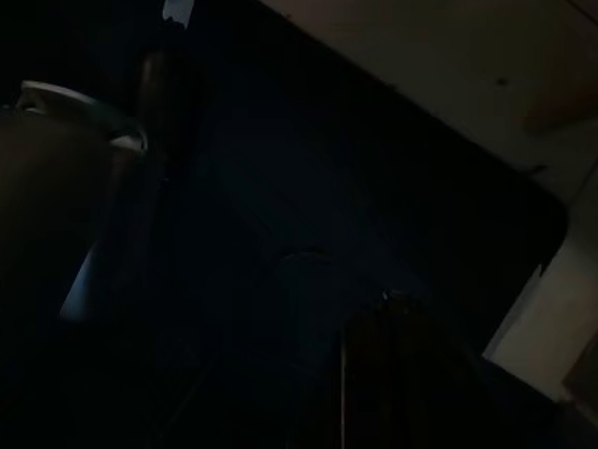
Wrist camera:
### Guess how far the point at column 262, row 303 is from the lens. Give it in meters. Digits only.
0.613

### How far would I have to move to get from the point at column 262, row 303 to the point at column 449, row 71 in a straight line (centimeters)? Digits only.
28.8

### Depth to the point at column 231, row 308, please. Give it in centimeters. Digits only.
61.0

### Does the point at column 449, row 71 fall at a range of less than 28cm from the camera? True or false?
false

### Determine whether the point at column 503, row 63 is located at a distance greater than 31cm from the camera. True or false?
true

